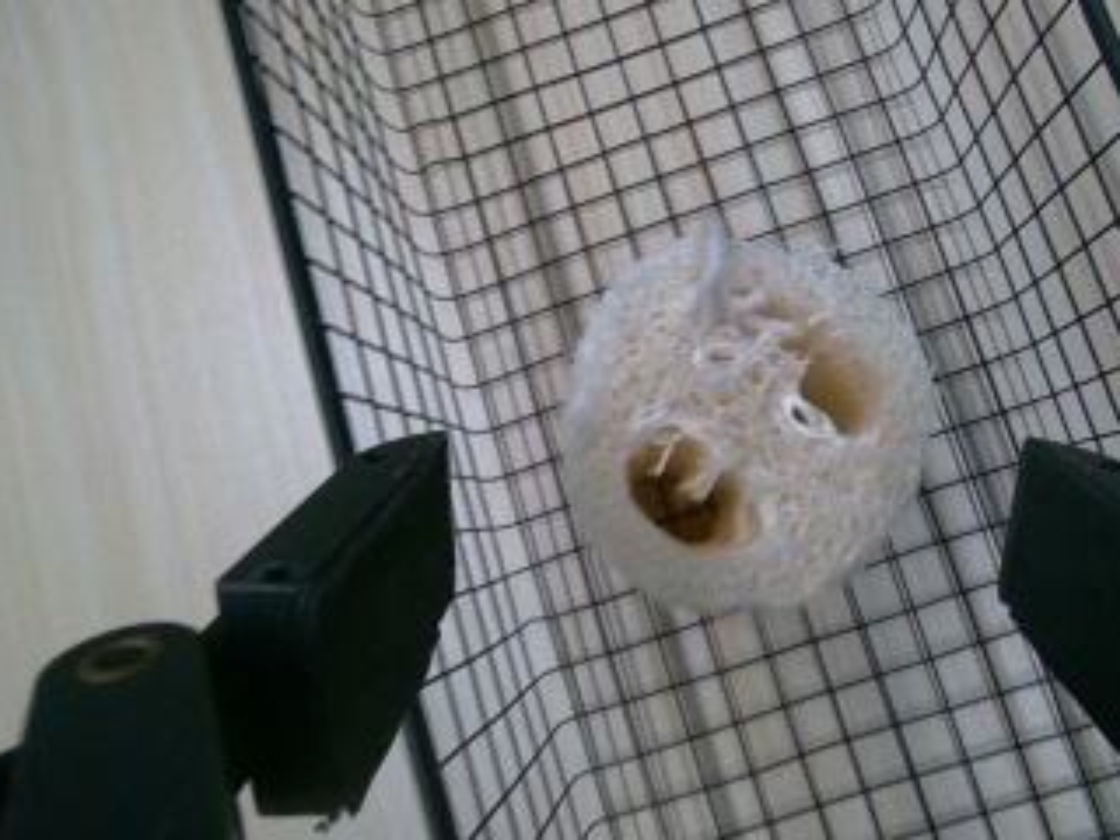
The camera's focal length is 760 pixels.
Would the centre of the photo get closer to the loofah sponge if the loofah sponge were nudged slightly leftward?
yes
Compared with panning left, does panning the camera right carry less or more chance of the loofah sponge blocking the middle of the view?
more
